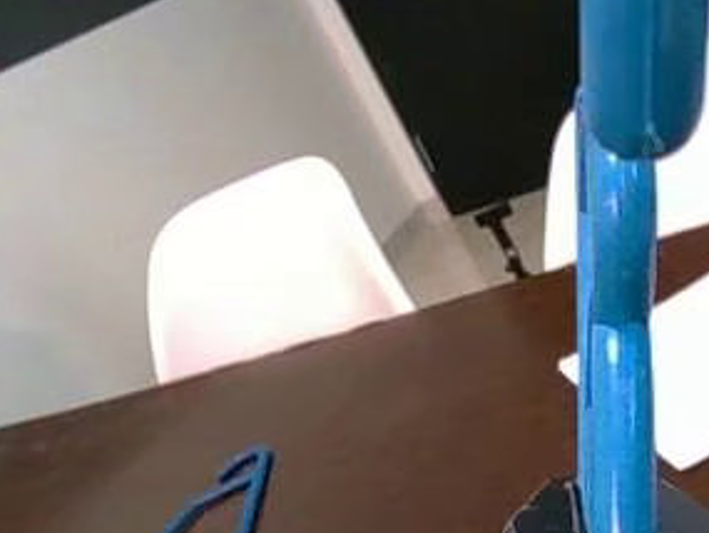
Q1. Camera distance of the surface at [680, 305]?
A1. 493mm.

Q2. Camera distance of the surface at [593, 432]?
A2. 83mm.

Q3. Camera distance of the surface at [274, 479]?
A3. 565mm.

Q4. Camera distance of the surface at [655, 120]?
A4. 79mm.

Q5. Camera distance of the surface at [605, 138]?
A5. 81mm.

